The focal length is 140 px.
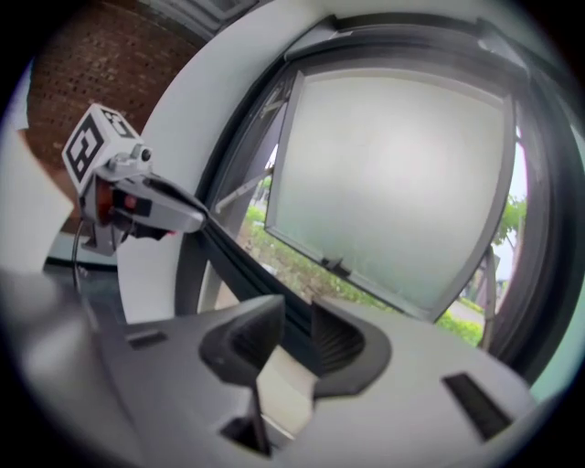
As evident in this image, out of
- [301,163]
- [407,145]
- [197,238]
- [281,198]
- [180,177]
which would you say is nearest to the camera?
[407,145]

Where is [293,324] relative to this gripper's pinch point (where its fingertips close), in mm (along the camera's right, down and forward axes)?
(4, 108, 103)

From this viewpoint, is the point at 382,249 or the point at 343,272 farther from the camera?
the point at 343,272

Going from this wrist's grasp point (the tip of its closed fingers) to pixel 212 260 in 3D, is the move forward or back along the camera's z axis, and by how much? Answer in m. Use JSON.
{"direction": "forward", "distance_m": 0.280}

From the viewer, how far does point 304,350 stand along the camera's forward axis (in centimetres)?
19.8

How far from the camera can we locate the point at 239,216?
0.636 m

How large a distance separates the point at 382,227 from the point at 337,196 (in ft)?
0.609

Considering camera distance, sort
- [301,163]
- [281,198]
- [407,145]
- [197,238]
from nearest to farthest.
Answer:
[407,145], [197,238], [301,163], [281,198]

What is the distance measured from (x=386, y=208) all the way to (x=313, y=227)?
0.277 meters

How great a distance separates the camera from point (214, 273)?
58.5 cm

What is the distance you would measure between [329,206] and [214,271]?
594mm

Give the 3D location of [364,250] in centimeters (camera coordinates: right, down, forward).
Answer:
(23.5, 6.9, 43.9)

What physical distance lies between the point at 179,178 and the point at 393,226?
72.0 centimetres

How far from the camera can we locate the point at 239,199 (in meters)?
0.574

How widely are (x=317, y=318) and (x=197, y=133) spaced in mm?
589

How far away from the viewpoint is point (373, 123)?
341 mm

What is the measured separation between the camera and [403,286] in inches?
14.43

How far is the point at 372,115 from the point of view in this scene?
1.098ft

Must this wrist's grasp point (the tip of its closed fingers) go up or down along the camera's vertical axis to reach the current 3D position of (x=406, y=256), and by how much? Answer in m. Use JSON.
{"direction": "down", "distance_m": 0.027}

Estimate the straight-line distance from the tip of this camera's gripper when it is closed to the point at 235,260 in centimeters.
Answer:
25.9

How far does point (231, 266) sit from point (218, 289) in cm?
46.9

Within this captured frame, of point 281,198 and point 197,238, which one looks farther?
point 281,198

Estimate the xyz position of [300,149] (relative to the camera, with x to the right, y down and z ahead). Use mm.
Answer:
(19, -343, 529)

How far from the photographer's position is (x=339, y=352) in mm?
72

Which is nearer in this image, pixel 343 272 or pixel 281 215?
pixel 343 272

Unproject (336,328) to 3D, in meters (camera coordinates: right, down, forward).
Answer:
(0.027, 0.064, 0.076)

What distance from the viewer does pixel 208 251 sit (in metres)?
0.401
